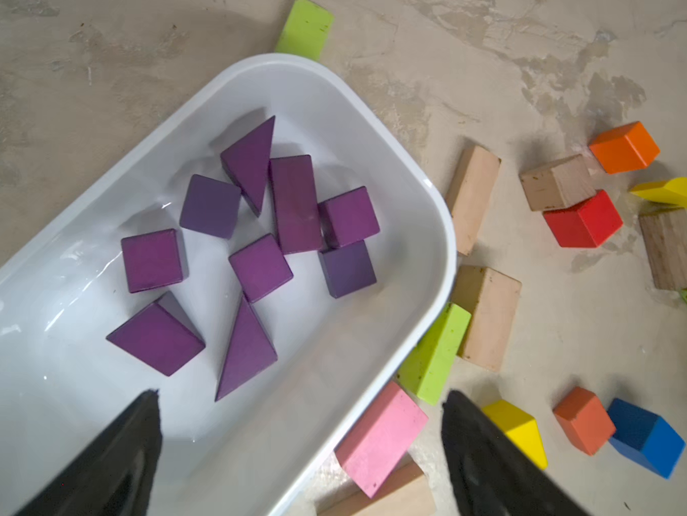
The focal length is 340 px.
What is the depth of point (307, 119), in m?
0.217
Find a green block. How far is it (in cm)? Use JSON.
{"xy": [422, 375], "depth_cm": 21.5}
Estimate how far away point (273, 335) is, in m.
0.225
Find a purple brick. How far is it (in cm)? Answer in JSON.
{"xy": [290, 171], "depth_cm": 22.1}
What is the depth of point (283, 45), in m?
0.232
